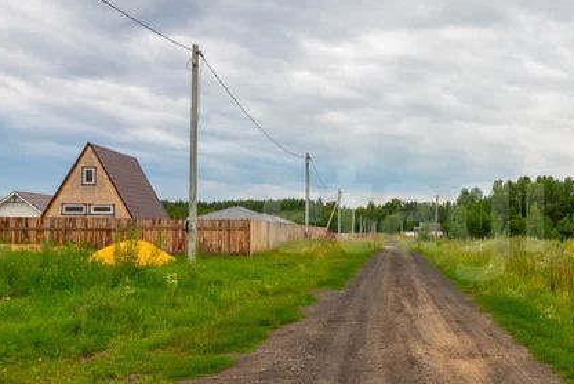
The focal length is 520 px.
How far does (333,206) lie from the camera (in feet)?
238

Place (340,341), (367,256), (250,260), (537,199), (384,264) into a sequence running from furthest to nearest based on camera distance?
(537,199), (367,256), (384,264), (250,260), (340,341)

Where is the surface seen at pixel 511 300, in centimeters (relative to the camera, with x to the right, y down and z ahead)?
(576, 280, 1218)

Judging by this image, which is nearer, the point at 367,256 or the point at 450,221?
the point at 367,256

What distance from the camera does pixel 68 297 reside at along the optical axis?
12192 millimetres

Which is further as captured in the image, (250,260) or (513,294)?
(250,260)

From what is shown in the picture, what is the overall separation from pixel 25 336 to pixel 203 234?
22160mm

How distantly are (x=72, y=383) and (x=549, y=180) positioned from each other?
243ft

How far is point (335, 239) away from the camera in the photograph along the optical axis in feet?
181

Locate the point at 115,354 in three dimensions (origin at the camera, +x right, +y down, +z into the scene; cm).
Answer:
(-242, 248, 848)

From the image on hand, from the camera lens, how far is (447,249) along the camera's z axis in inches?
1543

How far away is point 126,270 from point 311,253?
787 inches

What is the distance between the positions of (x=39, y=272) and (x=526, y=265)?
14.1 metres

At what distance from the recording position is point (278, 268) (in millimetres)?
22910

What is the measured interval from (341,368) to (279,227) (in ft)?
110

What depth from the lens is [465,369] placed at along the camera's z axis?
6.87 m

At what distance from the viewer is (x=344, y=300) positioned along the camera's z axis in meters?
14.3

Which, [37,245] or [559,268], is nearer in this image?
[559,268]

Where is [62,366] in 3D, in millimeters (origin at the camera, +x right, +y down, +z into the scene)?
(-2900, 2434, 7889)

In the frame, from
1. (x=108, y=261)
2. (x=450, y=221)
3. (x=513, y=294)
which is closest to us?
(x=513, y=294)

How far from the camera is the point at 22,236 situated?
34.9 m

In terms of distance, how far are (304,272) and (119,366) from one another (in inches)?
568

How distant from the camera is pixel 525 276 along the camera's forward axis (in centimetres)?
1543
